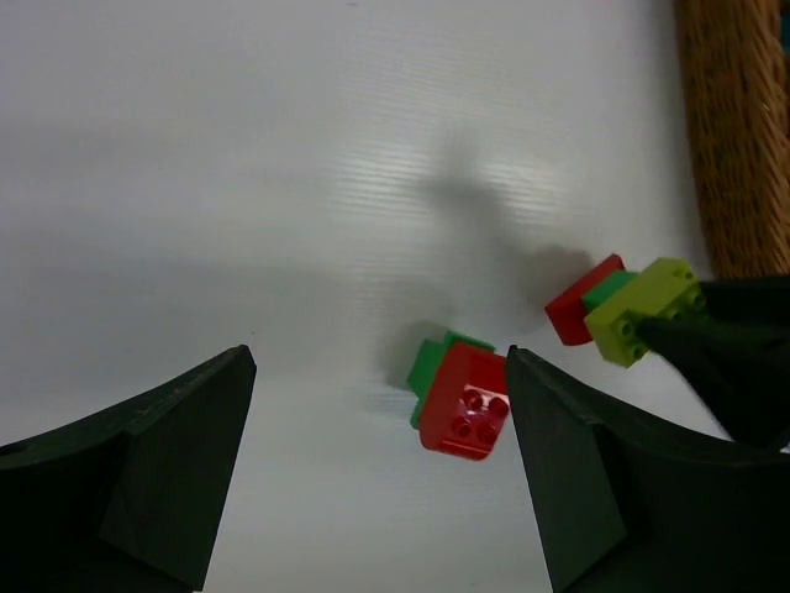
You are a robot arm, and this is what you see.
How far away is the yellow-green brick from the hand's fingertips? Approx. 18.3 cm.
how far is the dark green lego located at (594, 299) off the gripper centerline, left or right? Right: 12.2 cm.
Given the gripper's current pointing direction, how far ahead of the fingertips is the dark green lego located at (594, 299)? Approx. 9.9 cm.
